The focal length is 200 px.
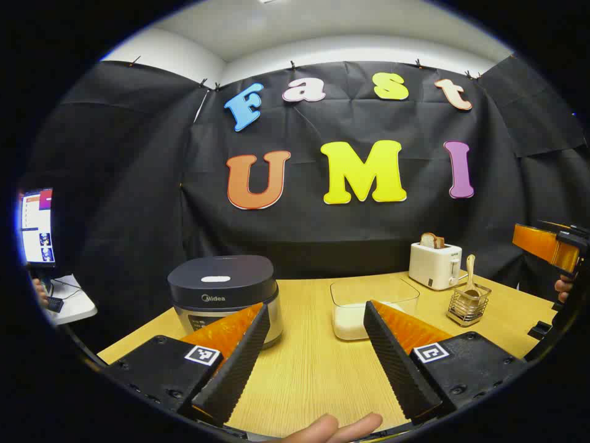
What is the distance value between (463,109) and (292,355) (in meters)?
1.160

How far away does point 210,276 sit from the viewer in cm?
30.4

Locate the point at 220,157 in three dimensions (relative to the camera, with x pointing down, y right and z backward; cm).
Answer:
(-35.0, -36.8, -85.7)

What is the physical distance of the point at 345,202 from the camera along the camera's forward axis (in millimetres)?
723

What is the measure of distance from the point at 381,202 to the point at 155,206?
99.1cm

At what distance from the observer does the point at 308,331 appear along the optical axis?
0.367 meters

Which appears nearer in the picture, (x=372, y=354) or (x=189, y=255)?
(x=372, y=354)

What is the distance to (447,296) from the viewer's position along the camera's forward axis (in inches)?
15.63

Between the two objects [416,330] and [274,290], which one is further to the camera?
[274,290]

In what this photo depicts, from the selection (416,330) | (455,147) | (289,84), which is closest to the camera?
(416,330)

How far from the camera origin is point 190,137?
0.890 meters

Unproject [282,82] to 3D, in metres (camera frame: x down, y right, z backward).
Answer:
(-0.852, -0.102, -0.799)

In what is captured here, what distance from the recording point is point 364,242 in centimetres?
71.8

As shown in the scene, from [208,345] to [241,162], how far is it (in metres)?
0.857

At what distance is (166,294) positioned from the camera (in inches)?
28.89

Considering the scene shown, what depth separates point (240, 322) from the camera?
10.8 centimetres

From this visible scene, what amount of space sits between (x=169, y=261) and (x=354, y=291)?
83.4 centimetres

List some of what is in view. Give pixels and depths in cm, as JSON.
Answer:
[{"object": "rice tub", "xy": [351, 321], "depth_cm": 30.7}, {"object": "rice cooker", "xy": [222, 295], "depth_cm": 25.5}, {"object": "chopstick holder", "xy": [468, 304], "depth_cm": 24.1}]
